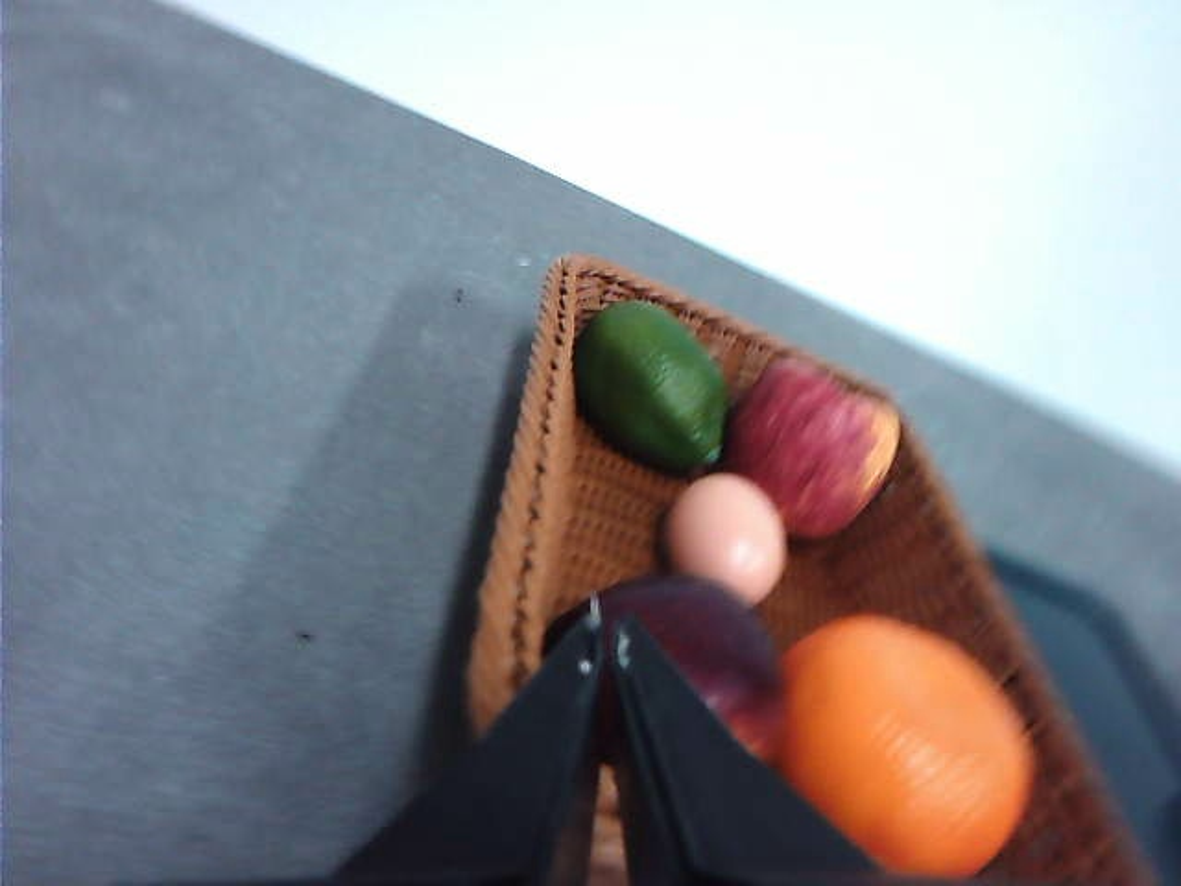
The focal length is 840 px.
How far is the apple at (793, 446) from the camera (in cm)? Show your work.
Real size ≈ 7.1 cm
Endpoints: (733, 416), (882, 490)
Size in the image = √((882 - 733)² + (490 - 416)²) = 166 px
Distance from the camera = focal length × real size / size in the image = 840 × 7.1 / 166 = 35.9 cm
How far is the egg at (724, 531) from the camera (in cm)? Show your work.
Real size ≈ 4.5 cm
Endpoints: (672, 507), (784, 559)
Size in the image = √((784 - 672)² + (559 - 507)²) = 123 px
Distance from the camera = focal length × real size / size in the image = 840 × 4.5 / 123 = 30.7 cm
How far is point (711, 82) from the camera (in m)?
0.663
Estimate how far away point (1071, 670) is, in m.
0.434
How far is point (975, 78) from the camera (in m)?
0.657
